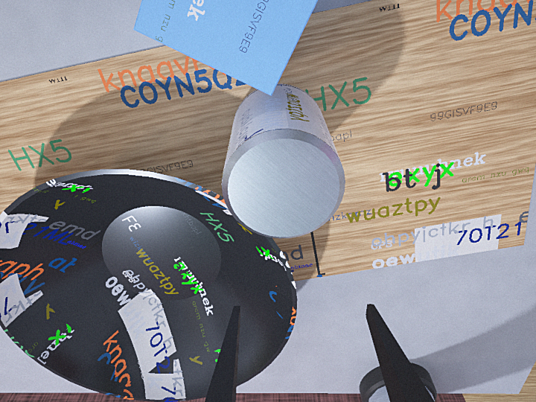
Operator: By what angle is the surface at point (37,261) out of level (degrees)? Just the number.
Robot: 44
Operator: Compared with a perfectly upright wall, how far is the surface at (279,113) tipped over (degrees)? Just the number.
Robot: 0
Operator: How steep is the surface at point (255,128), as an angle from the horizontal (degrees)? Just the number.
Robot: 90
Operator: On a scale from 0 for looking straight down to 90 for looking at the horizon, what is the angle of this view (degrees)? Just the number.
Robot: 30
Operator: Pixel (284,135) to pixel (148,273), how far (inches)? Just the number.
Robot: 10
